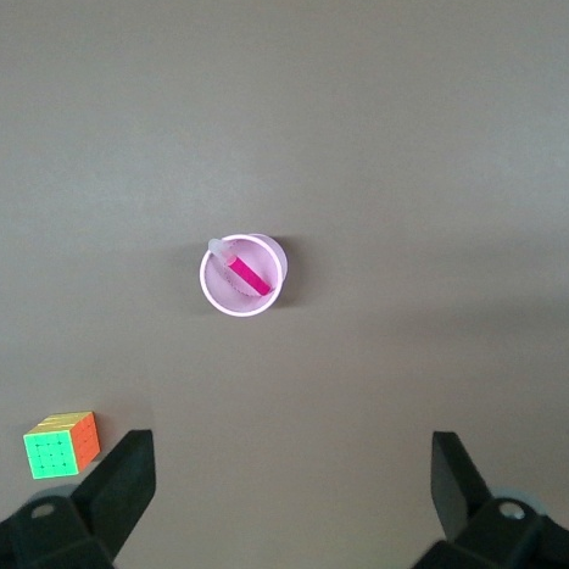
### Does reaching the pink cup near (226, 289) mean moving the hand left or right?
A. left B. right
A. left

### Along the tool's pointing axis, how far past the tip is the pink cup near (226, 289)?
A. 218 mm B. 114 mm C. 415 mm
C. 415 mm

